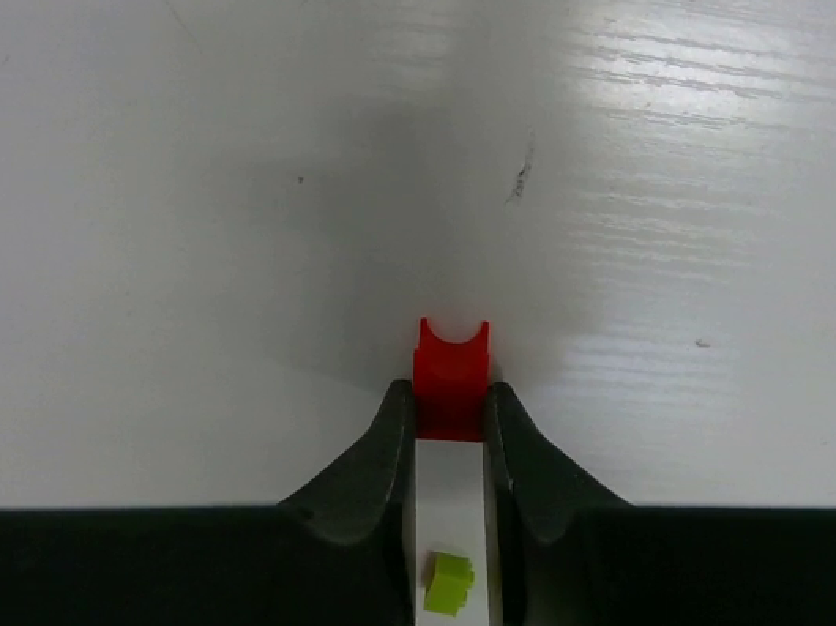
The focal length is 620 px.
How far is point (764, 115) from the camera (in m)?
0.12
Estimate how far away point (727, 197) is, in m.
0.13
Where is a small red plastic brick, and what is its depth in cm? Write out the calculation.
Position in the image: (451, 366)
Edges: (414, 379), (489, 379)
Apparent span = 489 - 414 = 75 px
True span ~ 1.6 cm
Depth = focal length * true span / apparent span = 620 * 1.6 / 75 = 13.2 cm
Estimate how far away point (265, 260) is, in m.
0.14
